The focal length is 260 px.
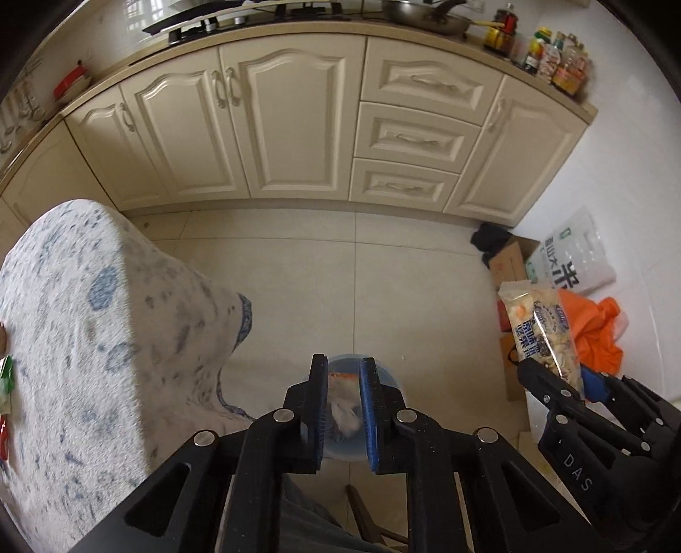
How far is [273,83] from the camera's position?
1.817 ft

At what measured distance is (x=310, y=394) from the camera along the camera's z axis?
0.087 meters

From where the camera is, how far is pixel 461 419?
2.523ft

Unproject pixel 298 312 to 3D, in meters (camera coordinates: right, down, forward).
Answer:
(-0.145, 0.053, 0.895)

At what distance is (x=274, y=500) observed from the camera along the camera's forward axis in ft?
0.153

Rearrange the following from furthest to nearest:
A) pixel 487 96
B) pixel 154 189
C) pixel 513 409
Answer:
pixel 154 189
pixel 513 409
pixel 487 96

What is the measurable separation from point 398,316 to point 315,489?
647mm

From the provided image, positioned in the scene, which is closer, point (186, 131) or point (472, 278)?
point (186, 131)

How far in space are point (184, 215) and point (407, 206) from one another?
1023 mm

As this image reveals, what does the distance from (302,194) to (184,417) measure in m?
0.976

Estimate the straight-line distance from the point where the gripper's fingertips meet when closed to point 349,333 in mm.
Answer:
751

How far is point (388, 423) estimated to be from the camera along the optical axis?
7.5cm

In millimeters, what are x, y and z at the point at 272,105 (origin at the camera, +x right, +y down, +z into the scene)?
(-207, -579, 626)

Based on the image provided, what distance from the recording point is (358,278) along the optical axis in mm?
966

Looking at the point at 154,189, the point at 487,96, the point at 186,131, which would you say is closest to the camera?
the point at 487,96

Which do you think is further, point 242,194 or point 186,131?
point 242,194

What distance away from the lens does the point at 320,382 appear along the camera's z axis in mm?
95

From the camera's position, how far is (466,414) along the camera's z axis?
777 mm

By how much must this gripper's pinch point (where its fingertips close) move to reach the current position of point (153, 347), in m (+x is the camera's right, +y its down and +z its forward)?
(-0.135, 0.002, 0.023)

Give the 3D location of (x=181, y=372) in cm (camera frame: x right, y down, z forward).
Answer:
(-14.4, 6.8, 20.1)

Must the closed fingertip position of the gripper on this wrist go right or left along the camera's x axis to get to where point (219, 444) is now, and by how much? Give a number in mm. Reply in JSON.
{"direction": "left", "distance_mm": 36}

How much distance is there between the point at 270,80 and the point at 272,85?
0.061ft

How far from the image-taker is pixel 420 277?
987 mm

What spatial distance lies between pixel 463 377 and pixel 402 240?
0.591 metres

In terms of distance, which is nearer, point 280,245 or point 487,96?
point 487,96

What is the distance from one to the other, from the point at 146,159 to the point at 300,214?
72.8 cm

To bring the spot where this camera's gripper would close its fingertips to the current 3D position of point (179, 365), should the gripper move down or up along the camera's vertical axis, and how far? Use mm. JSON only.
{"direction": "down", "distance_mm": 25}
